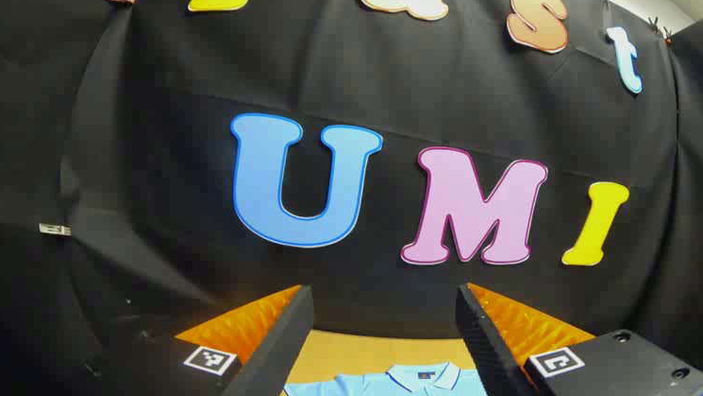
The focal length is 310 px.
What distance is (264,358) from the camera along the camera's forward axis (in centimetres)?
8.7

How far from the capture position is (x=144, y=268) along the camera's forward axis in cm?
66.4

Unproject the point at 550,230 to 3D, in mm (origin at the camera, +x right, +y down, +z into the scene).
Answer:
(497, 112, 645)

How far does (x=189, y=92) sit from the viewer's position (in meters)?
0.622

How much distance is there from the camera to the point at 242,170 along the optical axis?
640mm

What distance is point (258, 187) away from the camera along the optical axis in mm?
645

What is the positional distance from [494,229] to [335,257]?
38.2 cm

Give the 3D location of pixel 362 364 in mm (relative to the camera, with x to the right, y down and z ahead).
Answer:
(12, 458, 626)

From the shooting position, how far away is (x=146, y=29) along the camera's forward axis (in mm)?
602

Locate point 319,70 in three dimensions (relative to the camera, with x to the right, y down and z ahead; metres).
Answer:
(-0.078, -0.317, 0.613)

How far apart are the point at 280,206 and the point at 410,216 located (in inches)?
11.20

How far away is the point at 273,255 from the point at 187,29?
2.291ft

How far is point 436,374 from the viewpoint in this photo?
0.571 metres

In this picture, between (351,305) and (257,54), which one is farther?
(351,305)

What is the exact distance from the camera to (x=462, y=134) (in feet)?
2.062

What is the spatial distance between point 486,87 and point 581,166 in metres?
0.353

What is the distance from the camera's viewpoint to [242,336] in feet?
0.333

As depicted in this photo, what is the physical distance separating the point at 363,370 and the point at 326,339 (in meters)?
0.160

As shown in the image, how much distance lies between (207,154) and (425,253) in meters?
0.564
